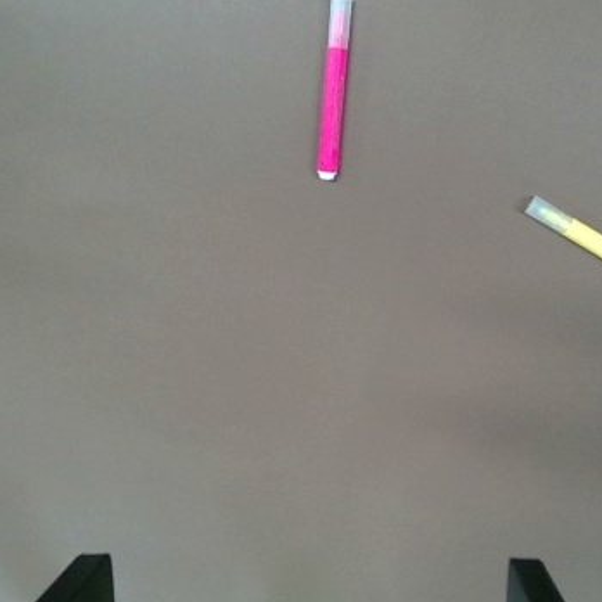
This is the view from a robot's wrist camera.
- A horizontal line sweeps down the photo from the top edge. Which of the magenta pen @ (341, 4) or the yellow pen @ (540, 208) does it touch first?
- the magenta pen
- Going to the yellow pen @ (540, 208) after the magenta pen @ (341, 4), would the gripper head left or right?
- right
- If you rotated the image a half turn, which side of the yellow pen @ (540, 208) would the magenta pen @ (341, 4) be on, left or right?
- right
